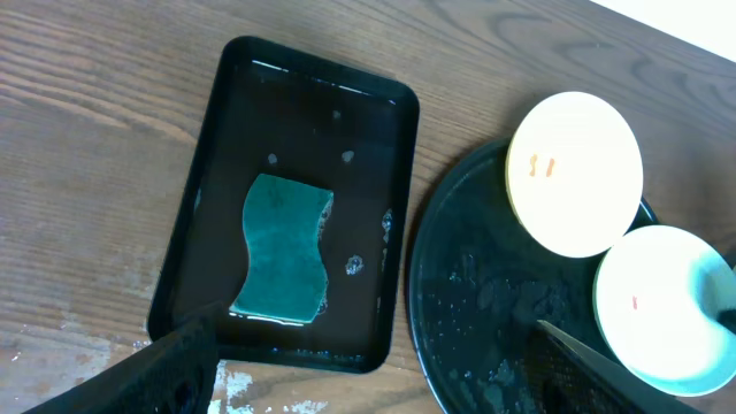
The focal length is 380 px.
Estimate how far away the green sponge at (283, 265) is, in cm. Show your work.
Physical size ≈ 12.1 cm
Edge pixels: (276, 322), (294, 182)
Size in the image = √((294 - 276)² + (322 - 182)²) = 141 px
Depth = focal length · physical size / size in the image = 380 · 12.1 / 141 = 32.6 cm
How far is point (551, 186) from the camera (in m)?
0.427
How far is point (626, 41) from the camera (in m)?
0.550
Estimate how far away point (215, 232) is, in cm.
32.0
